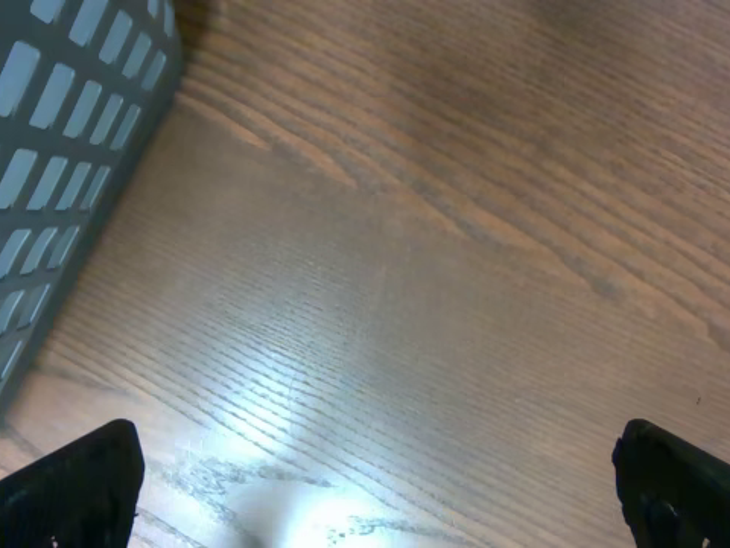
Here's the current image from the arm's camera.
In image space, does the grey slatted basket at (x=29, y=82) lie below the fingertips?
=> no
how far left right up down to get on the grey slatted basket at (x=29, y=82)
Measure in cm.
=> 12.4cm to the left and 5.7cm up
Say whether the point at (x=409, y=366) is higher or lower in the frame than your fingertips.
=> higher
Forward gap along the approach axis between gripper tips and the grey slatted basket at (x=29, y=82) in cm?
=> 11.8cm
